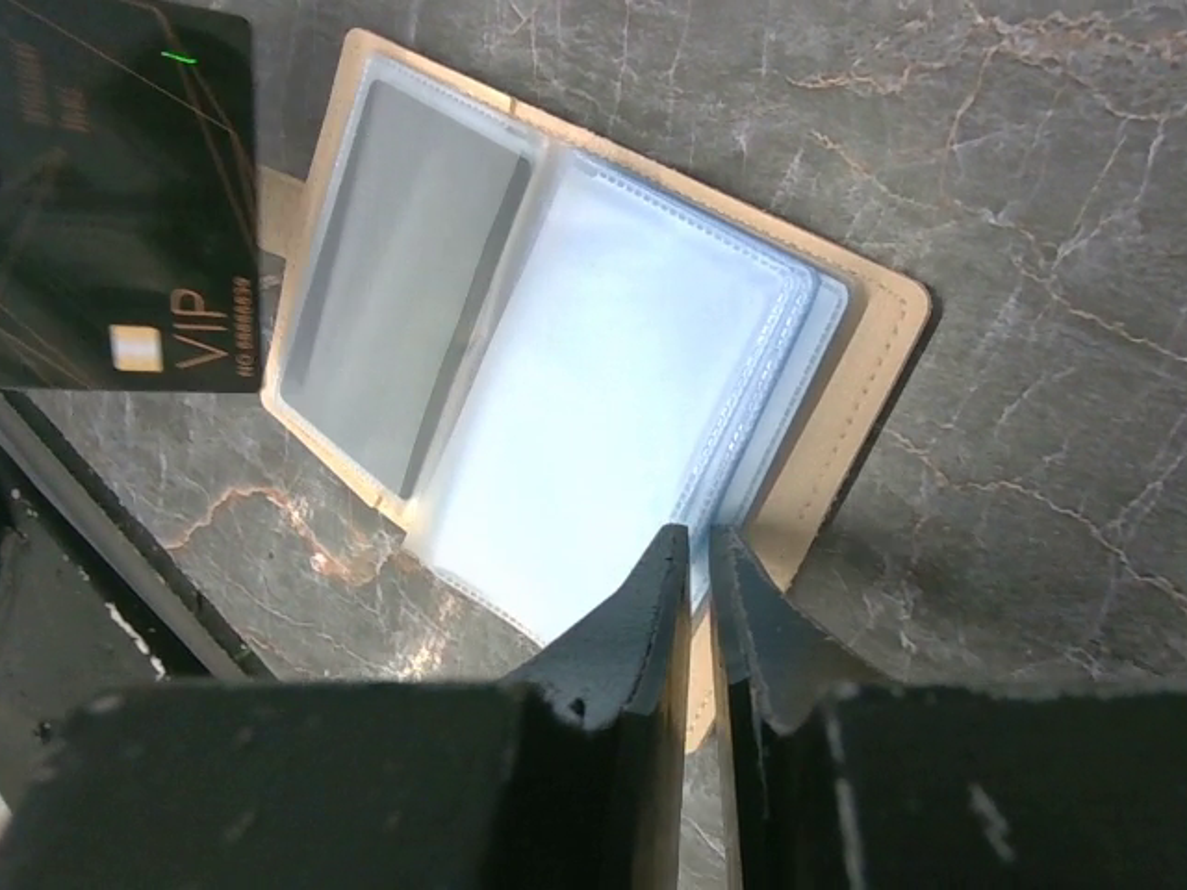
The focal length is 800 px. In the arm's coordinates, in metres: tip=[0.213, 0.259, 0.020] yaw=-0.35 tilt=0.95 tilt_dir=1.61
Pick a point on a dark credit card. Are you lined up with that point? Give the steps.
Dark credit card: at (95, 88)
Spot straight below the gripper: (729, 531)
Error right in the picture ≈ -0.112 m
Error up in the picture ≈ 0.089 m
Picture right, in the arm's axes = (cos(yaw), sin(yaw)) = (cos(-0.35), sin(-0.35)) = (0.939, -0.343)
Picture up, in the arm's axes = (-sin(yaw), cos(yaw)) = (0.343, 0.939)
Move = error right * picture right + error up * picture up = -0.112 * (0.939, -0.343) + 0.089 * (0.343, 0.939) = (-0.075, 0.122) m
New position = tip + move = (0.213, 0.259) + (-0.075, 0.122) = (0.138, 0.381) m
Length of the move = sqrt((-0.075)^2 + 0.122^2) = 0.143 m
Lined up (within 0.02 m)? 0.143 >= 0.02, so no
